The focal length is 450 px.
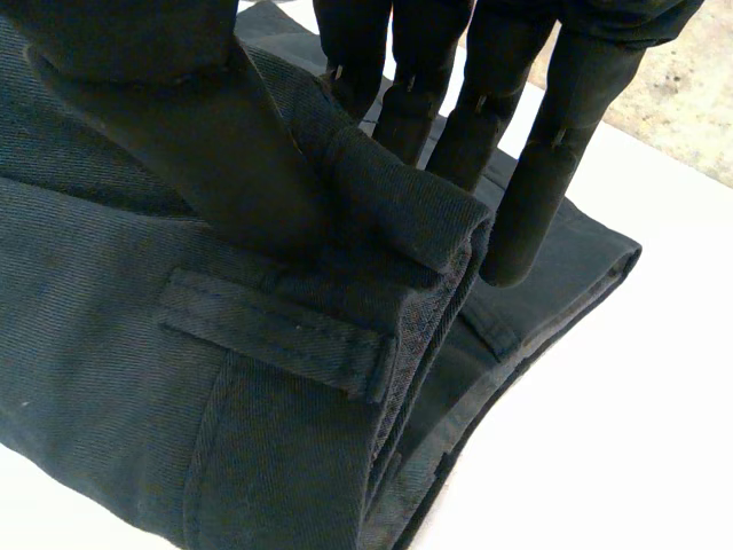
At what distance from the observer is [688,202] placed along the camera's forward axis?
0.51 metres

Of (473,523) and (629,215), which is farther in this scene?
(629,215)

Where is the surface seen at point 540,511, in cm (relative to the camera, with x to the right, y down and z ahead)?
(11.3, 15.3, 28.5)

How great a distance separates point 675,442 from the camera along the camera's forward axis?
1.072ft

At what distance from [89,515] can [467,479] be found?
0.22 meters

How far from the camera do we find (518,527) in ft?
0.91

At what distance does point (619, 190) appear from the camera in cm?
49.4

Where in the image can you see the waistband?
(389, 218)

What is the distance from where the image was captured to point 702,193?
0.52m

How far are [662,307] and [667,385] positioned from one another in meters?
0.08

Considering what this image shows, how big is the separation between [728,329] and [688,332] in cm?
4.2

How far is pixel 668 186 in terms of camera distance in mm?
519

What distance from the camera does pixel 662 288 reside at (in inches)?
16.33

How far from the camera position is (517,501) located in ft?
0.94

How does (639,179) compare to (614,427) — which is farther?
(639,179)

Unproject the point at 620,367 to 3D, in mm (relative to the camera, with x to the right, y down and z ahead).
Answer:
(205, 76, 357)

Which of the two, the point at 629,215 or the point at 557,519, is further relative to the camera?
the point at 629,215

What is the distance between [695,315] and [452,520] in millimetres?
298
